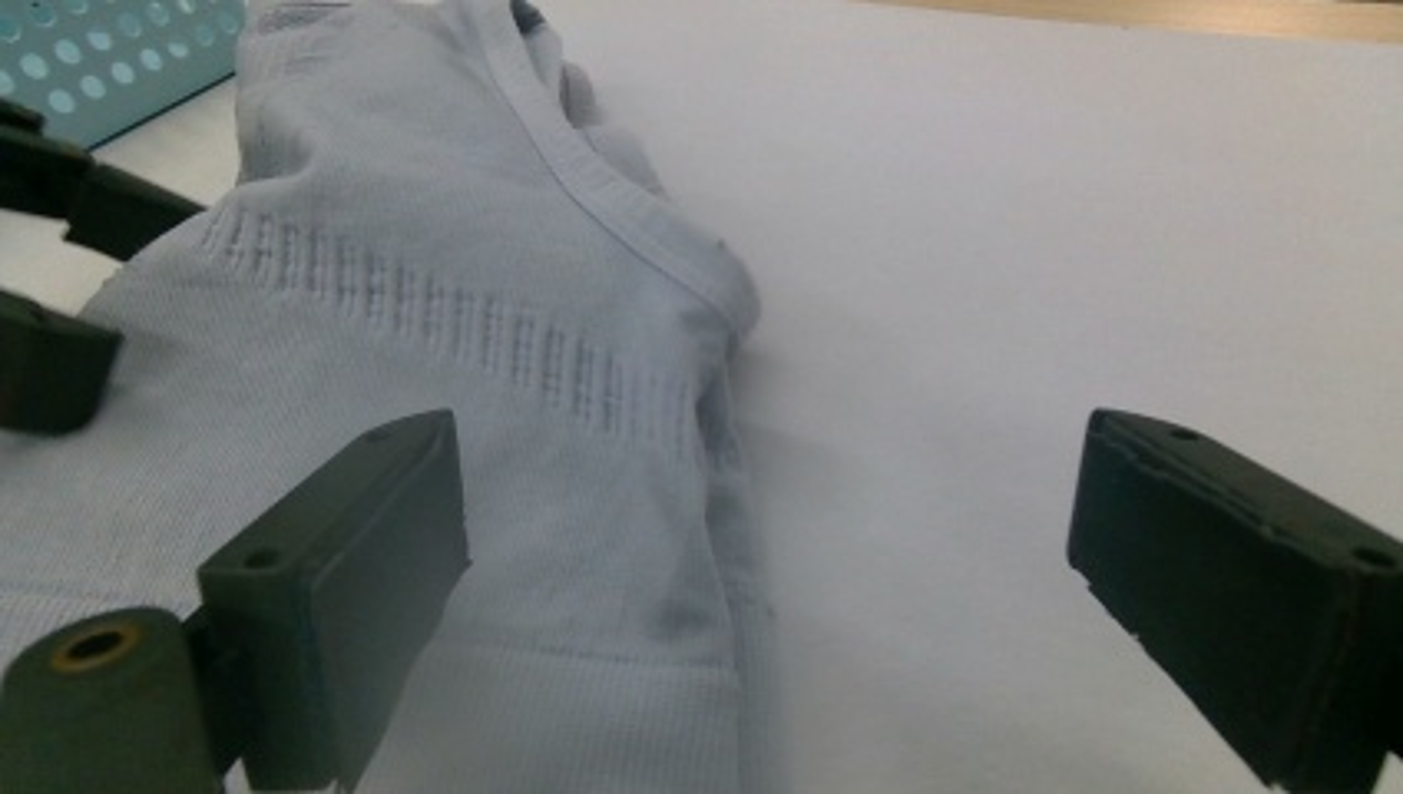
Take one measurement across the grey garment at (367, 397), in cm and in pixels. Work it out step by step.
Physical size ≈ 12.9 cm
Edge pixels: (110, 397), (726, 397)
Size in the image = 726 - 110 = 616 px
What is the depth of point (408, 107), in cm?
18.5
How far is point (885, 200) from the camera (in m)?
0.245
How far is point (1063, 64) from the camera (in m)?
0.296
